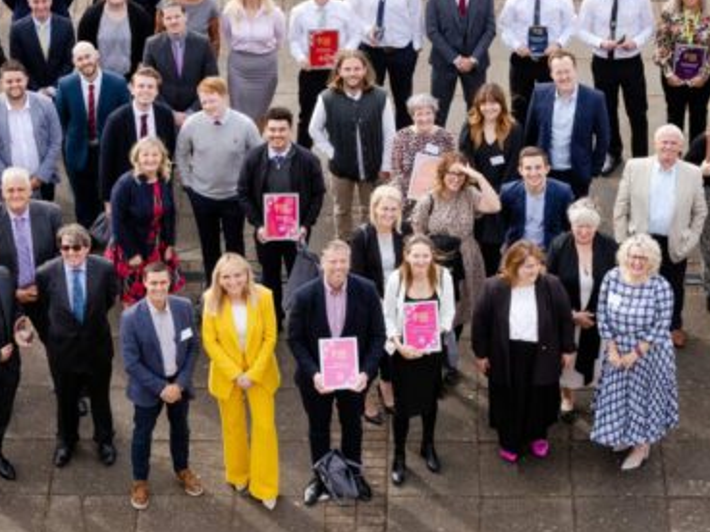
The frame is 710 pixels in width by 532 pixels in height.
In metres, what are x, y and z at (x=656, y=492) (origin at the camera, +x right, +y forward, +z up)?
(1.90, 14.59, -1.42)

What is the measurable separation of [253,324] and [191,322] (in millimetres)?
378

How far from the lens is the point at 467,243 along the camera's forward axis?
15.1m

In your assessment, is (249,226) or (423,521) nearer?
(423,521)

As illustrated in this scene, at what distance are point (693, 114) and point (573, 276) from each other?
11.4ft

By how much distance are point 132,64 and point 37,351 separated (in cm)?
275

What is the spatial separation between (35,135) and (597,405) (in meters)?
4.48

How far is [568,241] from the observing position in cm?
1467

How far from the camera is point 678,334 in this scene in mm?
15991

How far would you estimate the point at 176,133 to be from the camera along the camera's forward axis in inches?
639

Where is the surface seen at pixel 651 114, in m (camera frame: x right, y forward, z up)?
(2.36, 18.48, 1.21)

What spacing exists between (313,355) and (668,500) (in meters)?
2.42

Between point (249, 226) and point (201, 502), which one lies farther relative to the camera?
point (249, 226)

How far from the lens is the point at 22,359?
15839 mm

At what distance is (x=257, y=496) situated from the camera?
14.5 metres

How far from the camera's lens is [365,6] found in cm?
1768

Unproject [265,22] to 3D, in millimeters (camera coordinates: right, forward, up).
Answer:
(-665, 17154, 1809)

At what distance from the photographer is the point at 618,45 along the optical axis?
17491 millimetres

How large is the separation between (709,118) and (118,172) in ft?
16.4

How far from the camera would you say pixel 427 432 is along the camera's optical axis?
14757 millimetres
